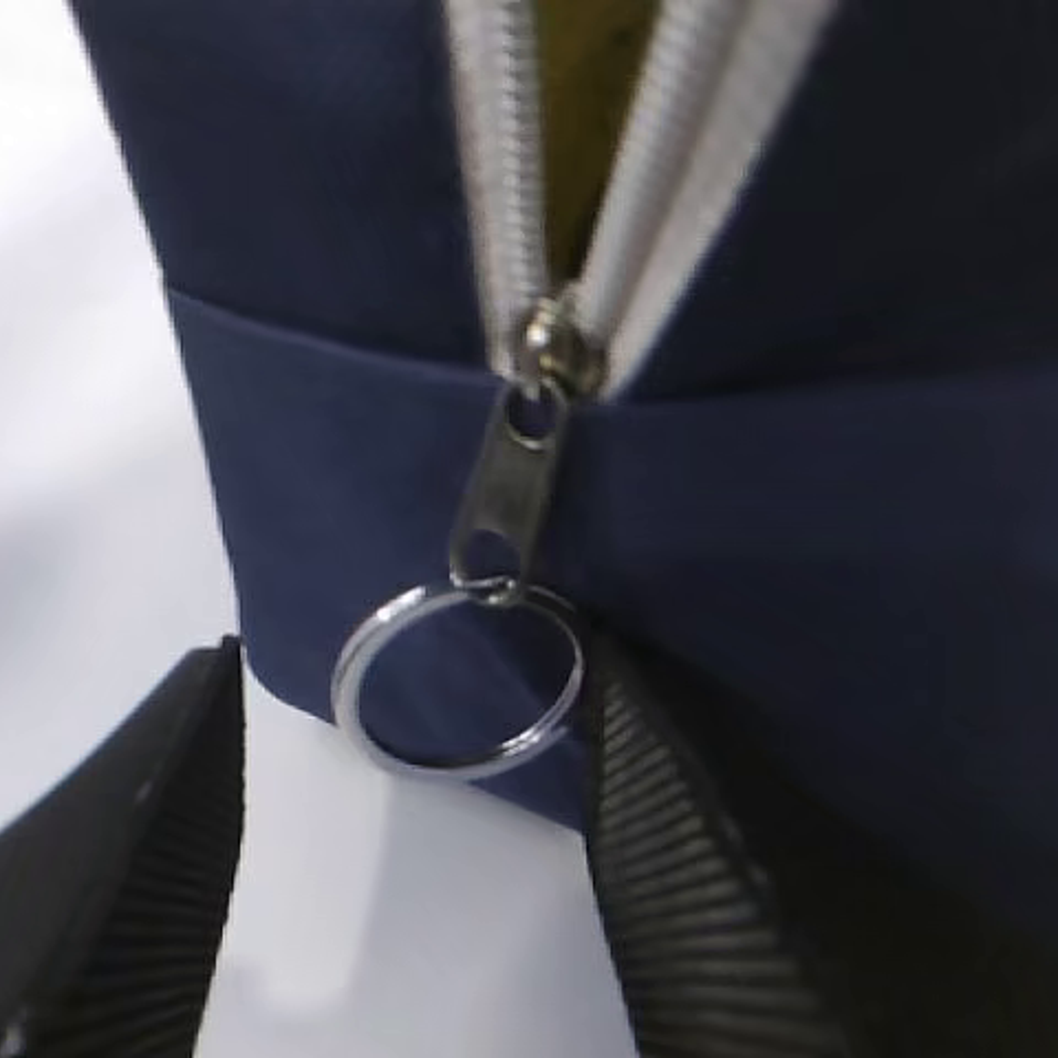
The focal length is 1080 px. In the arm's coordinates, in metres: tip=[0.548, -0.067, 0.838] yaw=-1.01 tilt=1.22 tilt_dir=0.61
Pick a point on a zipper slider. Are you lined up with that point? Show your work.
Zipper slider: at (541, 355)
Spot straight below the gripper: (469, 952)
Gap right in the picture ≈ 0.018 m
Gap up in the picture ≈ 0.010 m
Picture right, in the arm's axes = (cos(yaw), sin(yaw)) = (cos(-1.01), sin(-1.01)) = (0.532, -0.847)
Picture up, in the arm's axes = (-sin(yaw), cos(yaw)) = (0.847, 0.532)
Move = gap right × picture right + gap up × picture up = 0.018 × (0.532, -0.847) + 0.010 × (0.847, 0.532) = (0.018, -0.010) m
Target = tip + move = (0.548, -0.067) + (0.018, -0.010) = (0.566, -0.077) m
Length of the move = √(0.018² + (-0.010)²) = 0.021 m
Lined up (within 0.02 m)? 0.021 ≥ 0.02, so no
